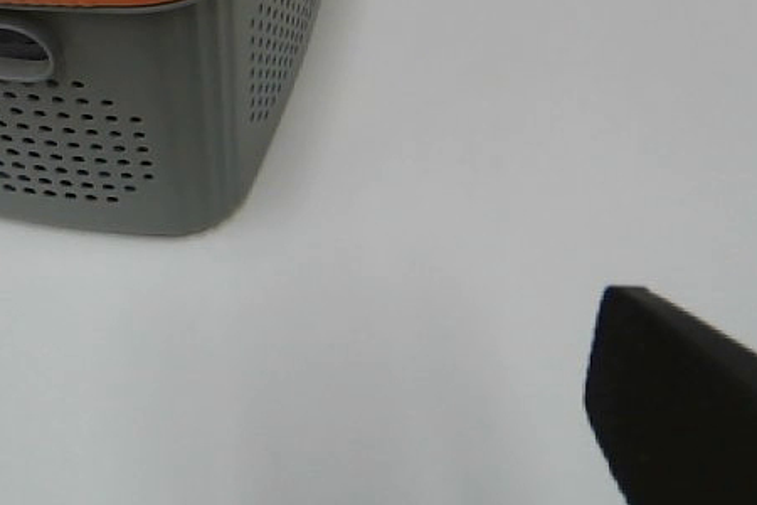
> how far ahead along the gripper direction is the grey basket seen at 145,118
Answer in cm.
22.4 centimeters
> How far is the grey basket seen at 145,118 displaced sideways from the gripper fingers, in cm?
4.6 centimeters left
